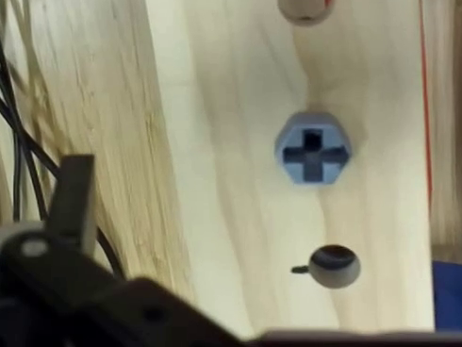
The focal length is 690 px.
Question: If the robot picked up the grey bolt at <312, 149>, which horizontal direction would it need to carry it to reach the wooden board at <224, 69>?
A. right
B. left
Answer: B.

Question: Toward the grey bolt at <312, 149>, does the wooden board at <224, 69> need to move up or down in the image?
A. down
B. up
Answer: A.

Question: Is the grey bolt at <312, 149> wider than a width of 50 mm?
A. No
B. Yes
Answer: A.

